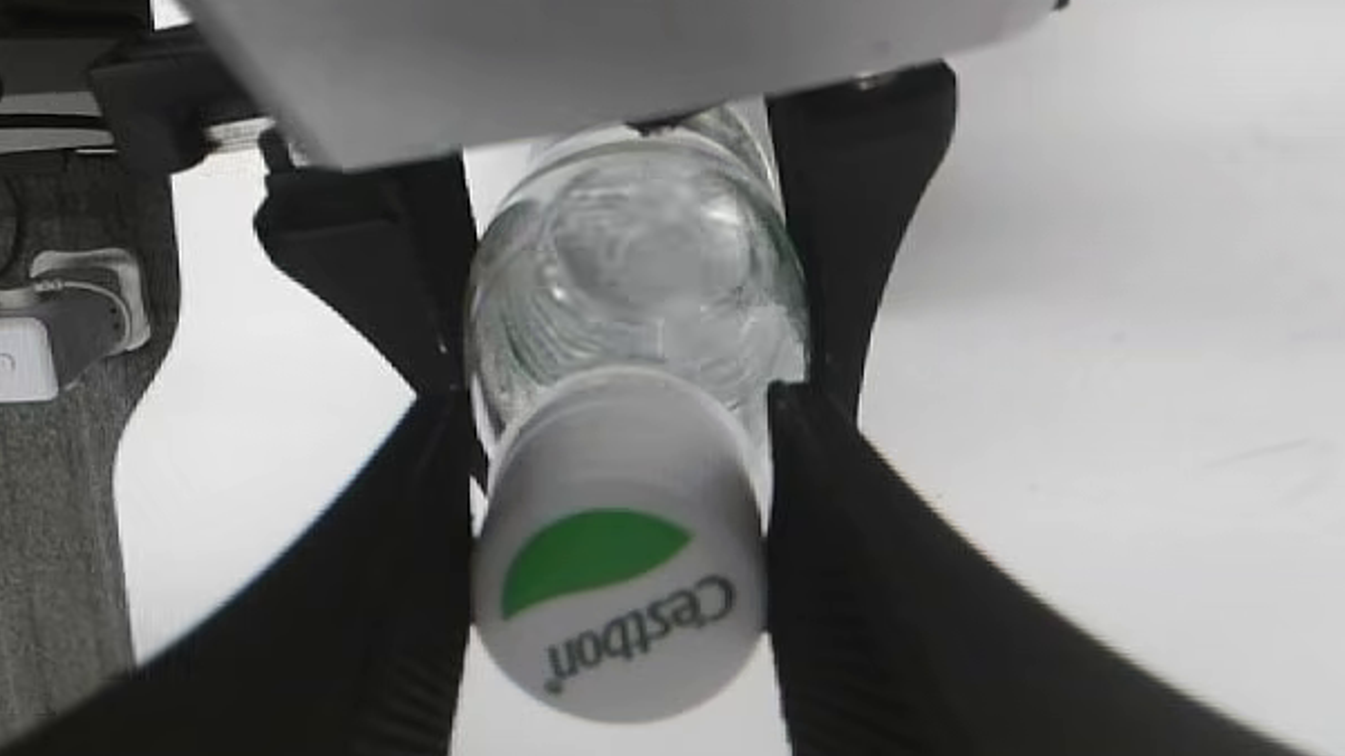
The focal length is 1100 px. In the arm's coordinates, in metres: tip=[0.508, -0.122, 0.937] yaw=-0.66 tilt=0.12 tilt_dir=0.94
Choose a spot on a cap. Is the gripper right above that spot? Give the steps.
Cap: at (616, 600)
Where the gripper would land: (623, 475)
Error right in the image ≈ -0.001 m
Error up in the image ≈ -0.004 m
Image right, in the arm's axes = (cos(yaw), sin(yaw)) = (cos(-0.66), sin(-0.66)) = (0.790, -0.613)
Image up, in the arm's axes = (-sin(yaw), cos(yaw)) = (0.613, 0.790)
Move = error right · image right + error up · image up = -0.001 · (0.790, -0.613) + (-0.004) · (0.613, 0.790) = (-0.003, -0.003) m
Goal = tip + move = (0.508, -0.122) + (-0.003, -0.003) = (0.505, -0.125) m
Length of the move = √((-0.003)² + (-0.003)²) = 0.004 m
Lined up (within 0.02 m)? 0.004 < 0.02, so yes
